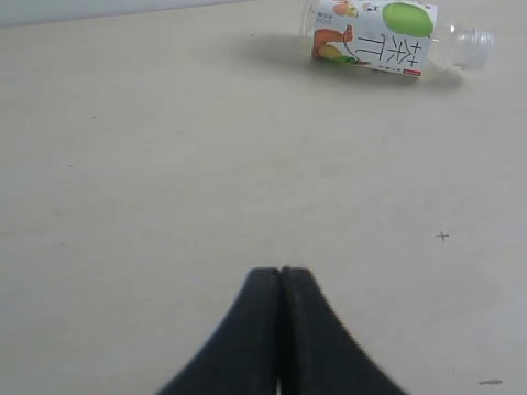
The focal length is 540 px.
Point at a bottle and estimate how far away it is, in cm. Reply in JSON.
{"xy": [383, 33], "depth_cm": 50.2}
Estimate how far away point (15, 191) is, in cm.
38.8
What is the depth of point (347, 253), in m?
0.367
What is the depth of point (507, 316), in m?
0.340
